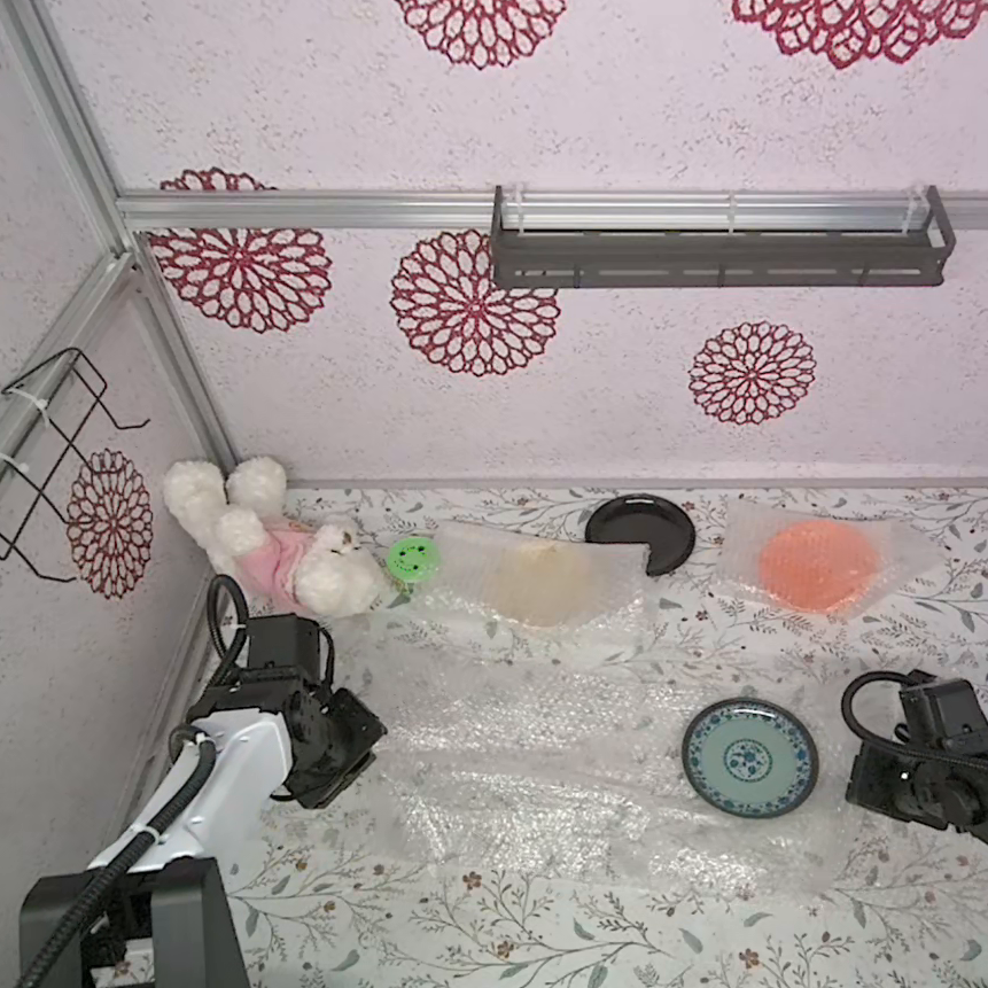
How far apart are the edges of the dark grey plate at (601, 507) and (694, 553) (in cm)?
14.1
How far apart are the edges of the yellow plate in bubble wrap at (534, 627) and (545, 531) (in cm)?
15.7
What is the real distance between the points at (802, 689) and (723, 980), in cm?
34.8
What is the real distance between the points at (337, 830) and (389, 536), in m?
0.418
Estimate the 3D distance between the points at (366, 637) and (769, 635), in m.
0.501
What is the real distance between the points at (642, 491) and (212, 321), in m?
0.600
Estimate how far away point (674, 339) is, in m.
1.102
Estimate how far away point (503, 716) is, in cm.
95.5
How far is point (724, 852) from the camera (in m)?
0.874
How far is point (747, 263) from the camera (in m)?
0.891
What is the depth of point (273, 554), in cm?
101.6
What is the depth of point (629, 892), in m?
0.864
